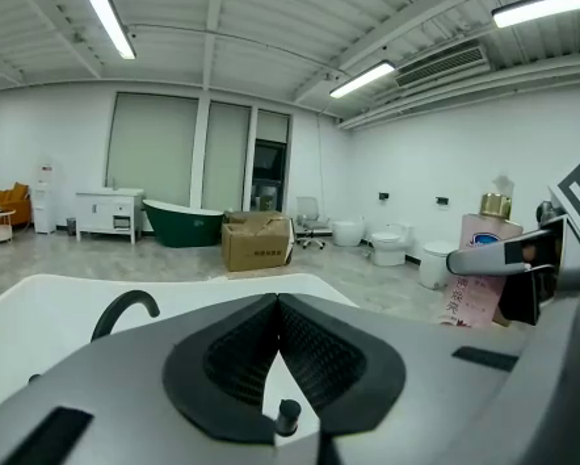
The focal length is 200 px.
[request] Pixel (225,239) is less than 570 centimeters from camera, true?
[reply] Yes.
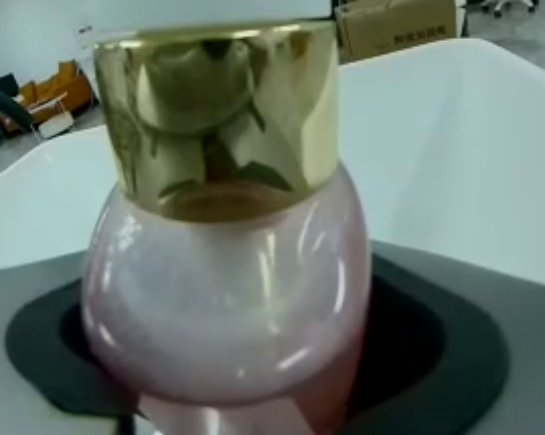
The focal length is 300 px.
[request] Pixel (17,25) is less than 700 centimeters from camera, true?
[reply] Yes.
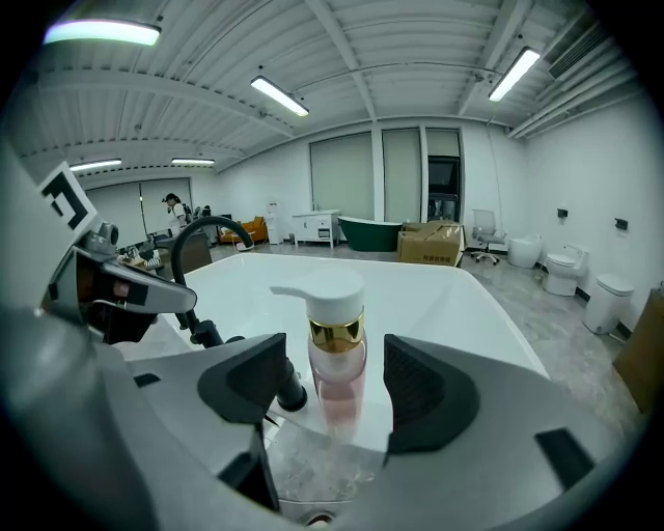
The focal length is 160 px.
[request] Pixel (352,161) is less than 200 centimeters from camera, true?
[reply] No.
